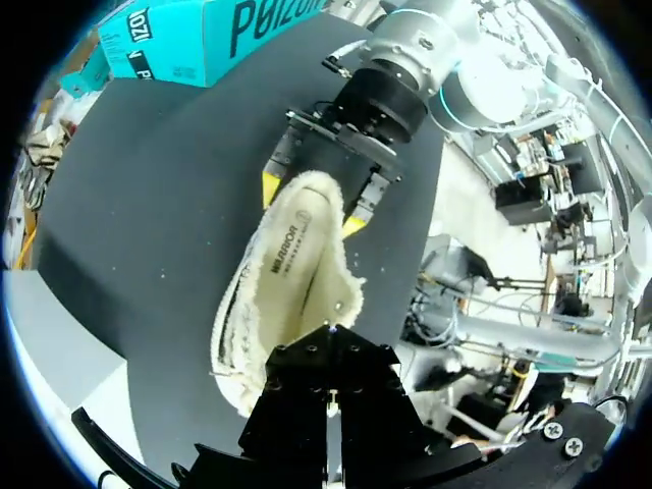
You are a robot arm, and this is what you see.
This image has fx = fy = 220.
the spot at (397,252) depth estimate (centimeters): 29
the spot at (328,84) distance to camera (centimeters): 27
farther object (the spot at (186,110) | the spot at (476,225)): spot at (476,225)
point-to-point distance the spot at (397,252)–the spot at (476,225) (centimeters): 166
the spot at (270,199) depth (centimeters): 20
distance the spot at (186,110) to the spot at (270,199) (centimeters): 20
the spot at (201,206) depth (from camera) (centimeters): 20
